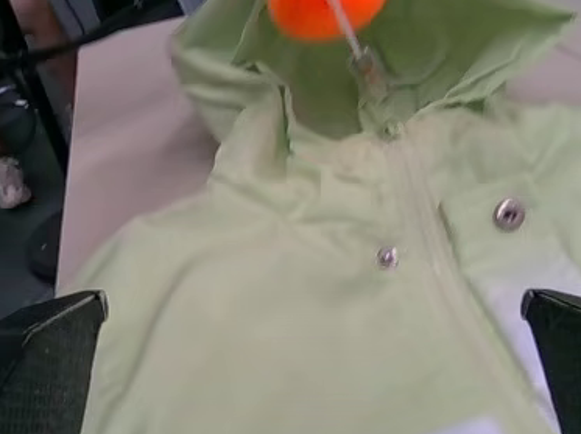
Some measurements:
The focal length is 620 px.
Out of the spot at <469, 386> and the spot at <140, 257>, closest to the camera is the spot at <469, 386>.
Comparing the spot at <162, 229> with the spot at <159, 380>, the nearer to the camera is the spot at <159, 380>.
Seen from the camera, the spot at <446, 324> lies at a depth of 24.9 centimetres.
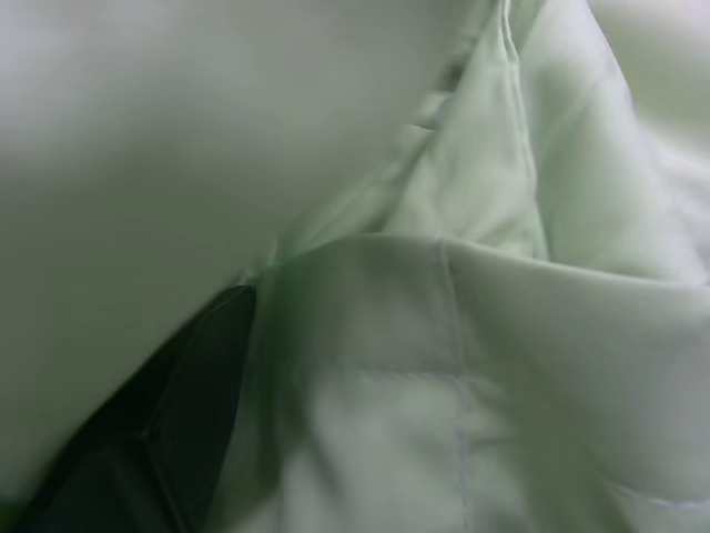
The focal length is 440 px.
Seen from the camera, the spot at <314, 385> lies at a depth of 8.2 centimetres.
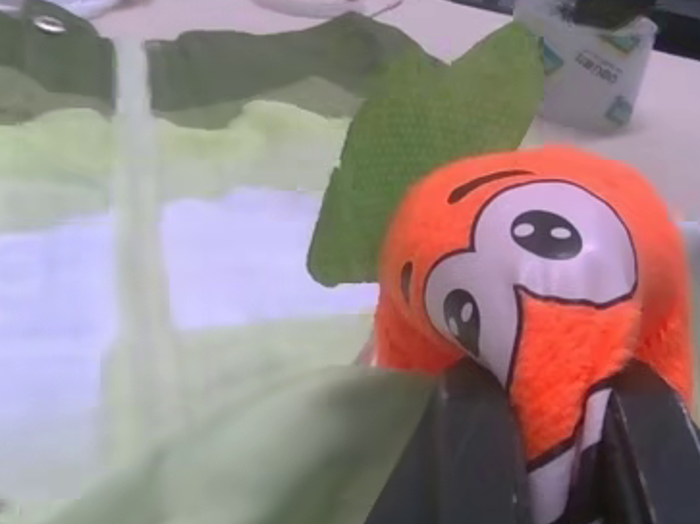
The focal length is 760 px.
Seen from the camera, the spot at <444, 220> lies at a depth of 9.2 centimetres.
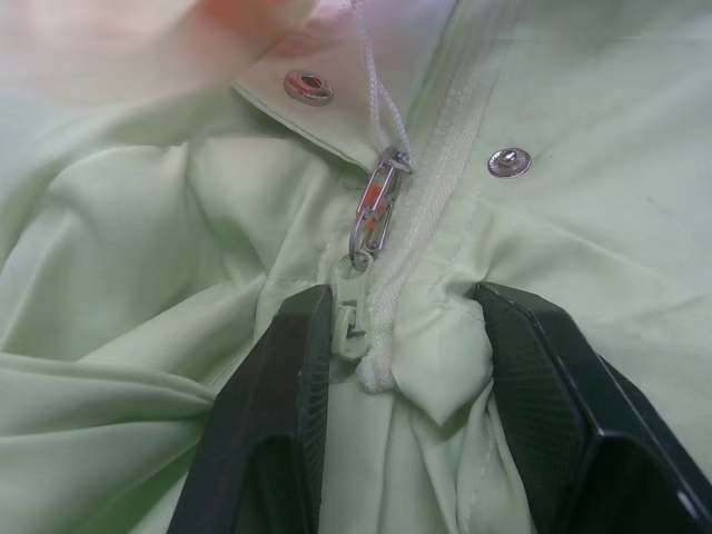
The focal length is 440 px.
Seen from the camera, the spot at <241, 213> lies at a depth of 9.9 centimetres.
